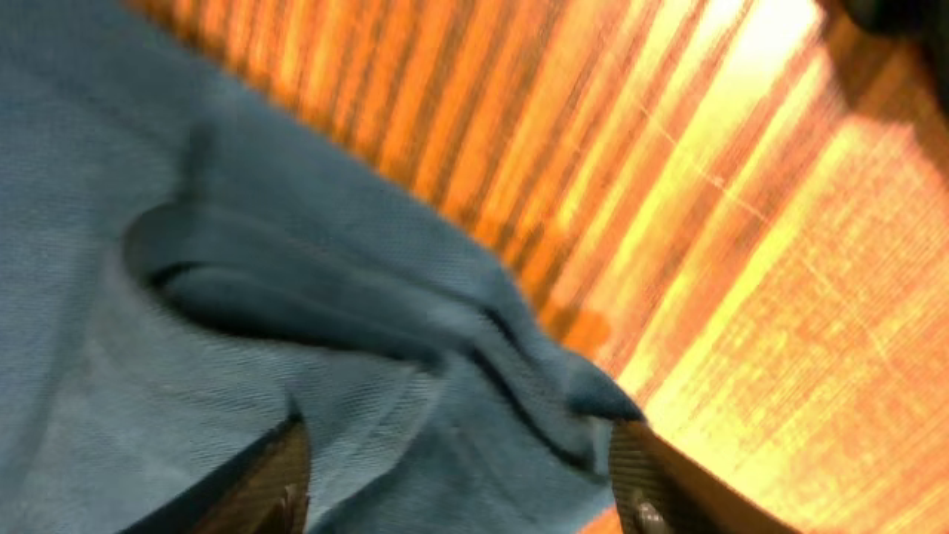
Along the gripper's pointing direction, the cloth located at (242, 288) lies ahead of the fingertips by 2.3 centimeters.
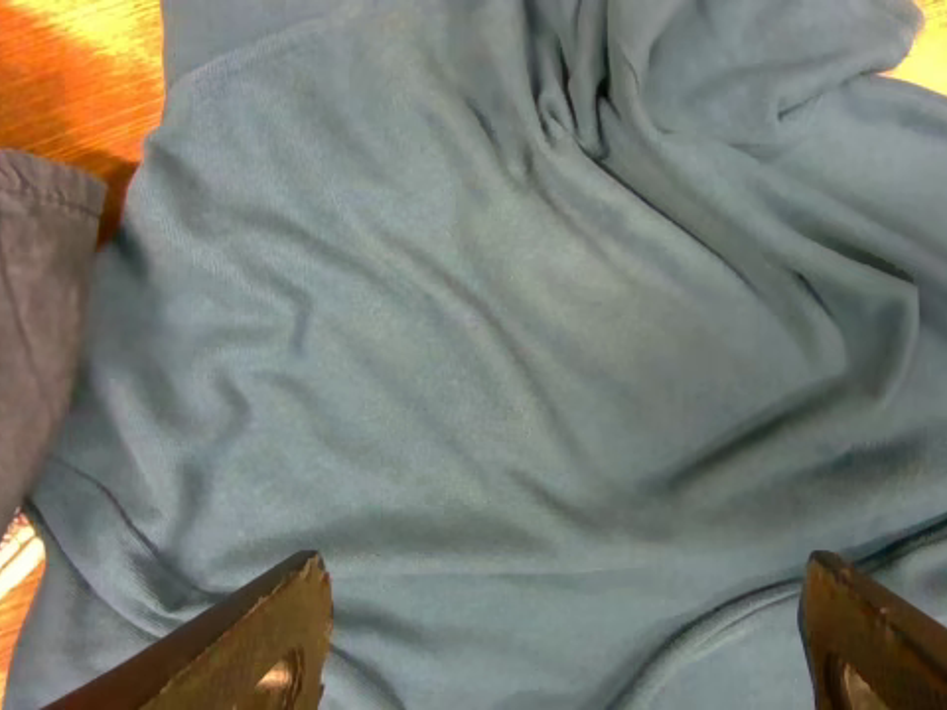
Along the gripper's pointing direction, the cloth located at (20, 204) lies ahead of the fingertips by 12.4 centimeters.
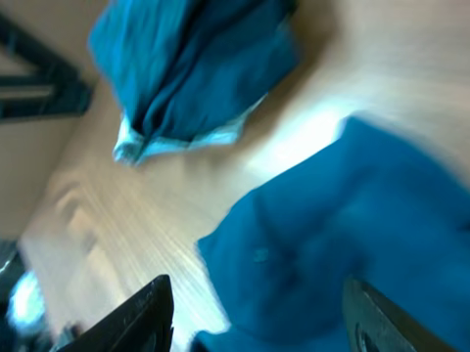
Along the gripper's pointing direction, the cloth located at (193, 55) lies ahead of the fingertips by 29.6 centimeters.
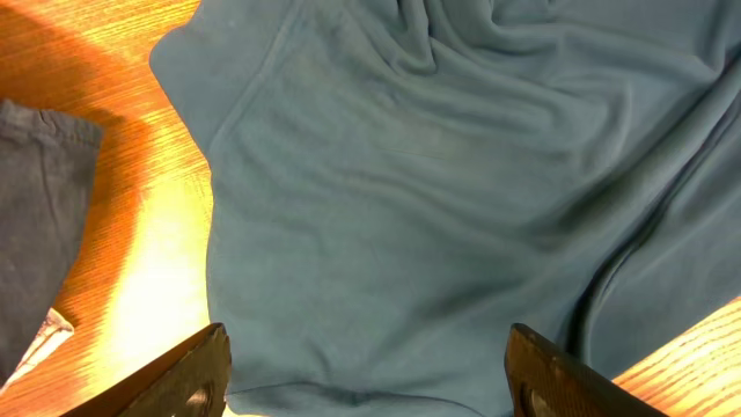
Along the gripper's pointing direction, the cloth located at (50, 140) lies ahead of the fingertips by 12.4 centimeters.
